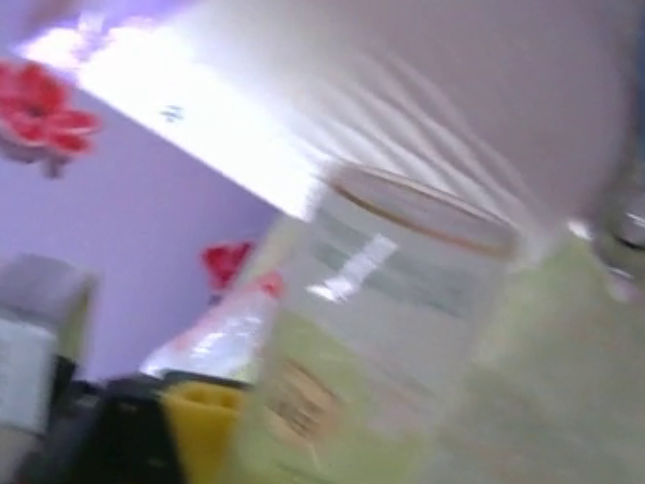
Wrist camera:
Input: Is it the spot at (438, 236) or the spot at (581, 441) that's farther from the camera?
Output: the spot at (581, 441)
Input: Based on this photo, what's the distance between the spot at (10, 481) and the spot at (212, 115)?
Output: 0.195 meters
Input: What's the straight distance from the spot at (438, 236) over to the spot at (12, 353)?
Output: 0.122 meters
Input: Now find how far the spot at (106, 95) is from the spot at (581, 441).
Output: 0.300 meters
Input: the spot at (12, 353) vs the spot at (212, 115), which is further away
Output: the spot at (212, 115)
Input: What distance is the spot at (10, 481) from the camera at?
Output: 0.221 meters
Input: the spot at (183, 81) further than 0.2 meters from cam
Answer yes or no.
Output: yes
